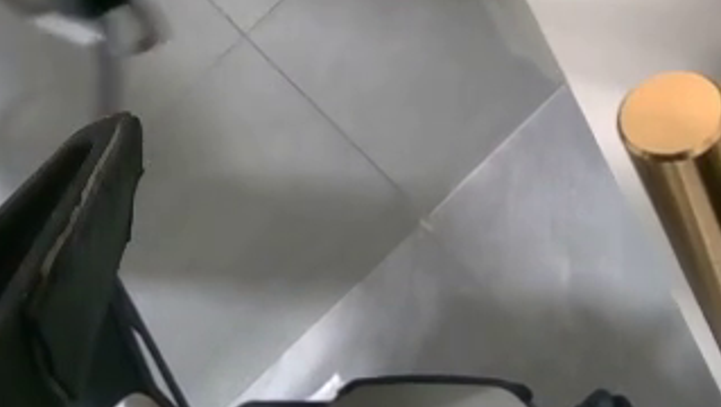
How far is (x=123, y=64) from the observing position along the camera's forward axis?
0.60m

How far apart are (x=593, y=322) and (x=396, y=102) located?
0.30m

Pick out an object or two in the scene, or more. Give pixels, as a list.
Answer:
- brass handle (717,234)

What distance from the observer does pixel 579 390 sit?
757 millimetres

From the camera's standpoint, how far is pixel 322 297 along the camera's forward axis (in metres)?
0.91

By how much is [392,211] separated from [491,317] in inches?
6.39

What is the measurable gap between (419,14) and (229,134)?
207 mm

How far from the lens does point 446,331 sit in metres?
0.86

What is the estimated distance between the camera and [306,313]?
3.016 ft

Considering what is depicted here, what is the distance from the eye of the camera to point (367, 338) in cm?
91.8

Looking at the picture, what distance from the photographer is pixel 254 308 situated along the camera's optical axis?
87.4 cm

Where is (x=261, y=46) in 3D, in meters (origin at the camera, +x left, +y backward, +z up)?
(0.086, -0.638, 0.137)

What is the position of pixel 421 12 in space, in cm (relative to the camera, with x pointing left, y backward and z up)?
(-5.7, -67.0, 17.6)

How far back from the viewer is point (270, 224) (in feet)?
2.60

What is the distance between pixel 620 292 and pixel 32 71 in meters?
0.59

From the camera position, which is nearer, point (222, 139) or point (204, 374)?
point (222, 139)
